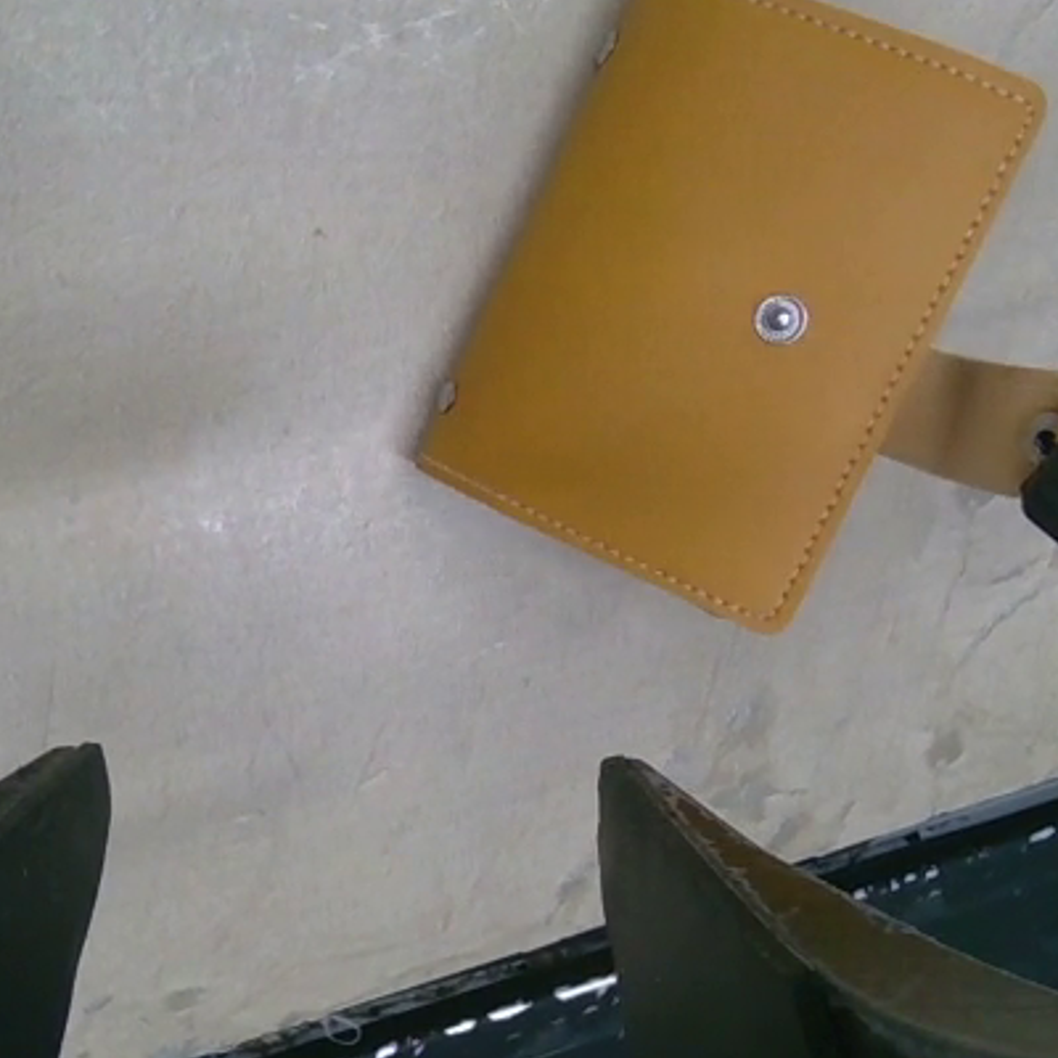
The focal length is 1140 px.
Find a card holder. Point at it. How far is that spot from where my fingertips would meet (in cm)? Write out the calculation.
Where the fingertips would meet: at (347, 776), depth: about 14.8 cm
Card holder: at (699, 368), depth: about 20.7 cm
Ahead = object depth - fingertip depth = 20.7 - 14.8 = 5.9 cm
Right of the fingertips: about 6.1 cm
Down from the fingertips: about -6.4 cm
Total distance = sqrt(ahead^2 + right^2 + down^2) = sqrt(5.9^2 + 6.1^2 + (-6.4)^2) = 10.6 cm
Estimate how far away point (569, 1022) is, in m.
0.308
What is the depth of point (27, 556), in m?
0.217
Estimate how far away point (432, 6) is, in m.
0.207
